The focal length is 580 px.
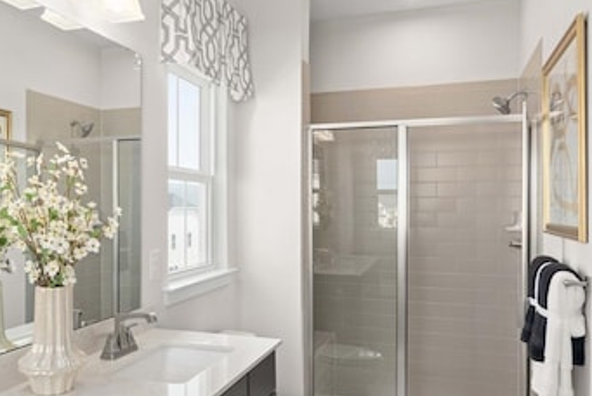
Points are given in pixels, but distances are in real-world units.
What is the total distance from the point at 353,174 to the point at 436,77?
918 millimetres

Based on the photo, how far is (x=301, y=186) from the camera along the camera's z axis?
3.15 m

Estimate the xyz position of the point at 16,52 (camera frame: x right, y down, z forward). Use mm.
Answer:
(-804, -414, 1635)

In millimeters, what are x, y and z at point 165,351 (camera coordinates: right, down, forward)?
(-478, 562, 2029)

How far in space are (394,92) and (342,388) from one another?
1.88m

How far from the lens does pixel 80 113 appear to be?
1.90 metres

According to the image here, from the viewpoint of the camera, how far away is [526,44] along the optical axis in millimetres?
3374

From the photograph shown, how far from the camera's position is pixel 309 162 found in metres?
3.28

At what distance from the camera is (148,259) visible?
228cm

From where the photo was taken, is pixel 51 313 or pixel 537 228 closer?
pixel 51 313

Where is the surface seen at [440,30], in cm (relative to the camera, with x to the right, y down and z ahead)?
(87, -102, 378)

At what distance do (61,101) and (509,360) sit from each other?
2.80 metres

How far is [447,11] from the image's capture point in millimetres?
3774

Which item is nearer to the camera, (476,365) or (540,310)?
(540,310)

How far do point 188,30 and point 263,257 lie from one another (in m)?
1.27

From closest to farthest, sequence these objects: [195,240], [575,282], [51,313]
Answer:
[51,313]
[575,282]
[195,240]

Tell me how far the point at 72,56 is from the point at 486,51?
2.64 m

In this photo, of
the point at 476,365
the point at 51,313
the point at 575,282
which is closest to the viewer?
the point at 51,313

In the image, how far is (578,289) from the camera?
6.46 ft

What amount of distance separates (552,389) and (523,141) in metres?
1.46

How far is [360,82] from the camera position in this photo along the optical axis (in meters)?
3.88

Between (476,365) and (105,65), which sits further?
(476,365)

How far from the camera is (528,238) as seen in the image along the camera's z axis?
9.99ft
